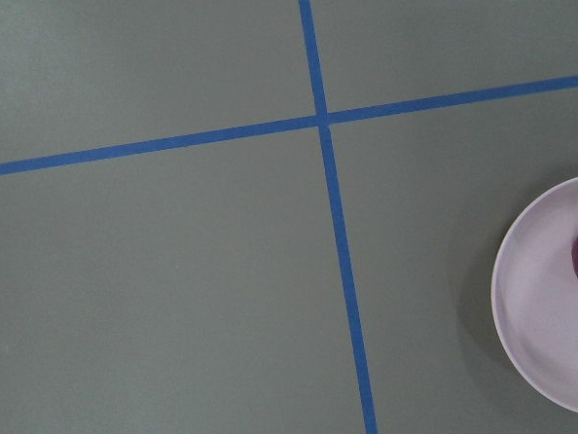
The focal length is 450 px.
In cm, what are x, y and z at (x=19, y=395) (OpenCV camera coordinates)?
(-23.6, 15.7, 39.0)

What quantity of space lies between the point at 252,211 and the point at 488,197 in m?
0.208

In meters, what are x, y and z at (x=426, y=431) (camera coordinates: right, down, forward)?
(0.119, 0.186, 0.391)

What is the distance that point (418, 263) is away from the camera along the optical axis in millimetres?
395

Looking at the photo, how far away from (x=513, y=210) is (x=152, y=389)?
13.85 inches

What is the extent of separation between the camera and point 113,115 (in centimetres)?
39.9

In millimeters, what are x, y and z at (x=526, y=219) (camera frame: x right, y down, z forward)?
(196, 2, 375)

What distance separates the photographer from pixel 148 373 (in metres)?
0.391

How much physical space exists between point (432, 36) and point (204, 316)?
12.54 inches

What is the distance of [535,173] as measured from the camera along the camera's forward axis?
15.71 inches

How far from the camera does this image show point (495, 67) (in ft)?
1.320

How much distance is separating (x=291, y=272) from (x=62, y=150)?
22.9cm

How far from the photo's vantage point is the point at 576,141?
0.400m

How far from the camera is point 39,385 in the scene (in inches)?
15.36

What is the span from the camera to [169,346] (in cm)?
39.2

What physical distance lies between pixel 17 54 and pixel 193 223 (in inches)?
8.66

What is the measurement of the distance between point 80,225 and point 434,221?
1.020 feet

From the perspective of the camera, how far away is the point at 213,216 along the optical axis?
0.396 meters
